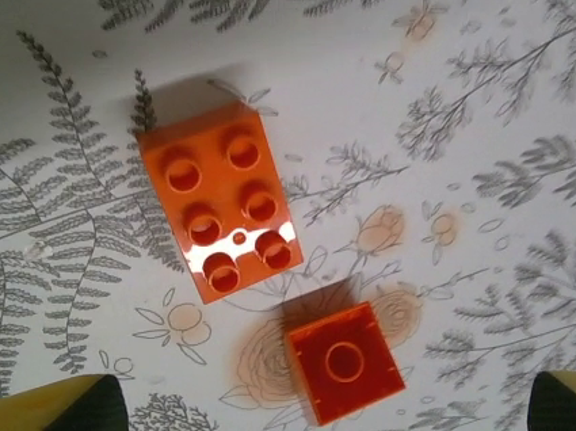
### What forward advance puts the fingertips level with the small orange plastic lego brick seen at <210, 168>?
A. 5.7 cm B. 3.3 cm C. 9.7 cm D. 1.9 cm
A. 5.7 cm

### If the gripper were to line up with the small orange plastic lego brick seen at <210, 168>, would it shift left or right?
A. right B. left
B. left

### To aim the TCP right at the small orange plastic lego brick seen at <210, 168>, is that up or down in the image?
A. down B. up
B. up

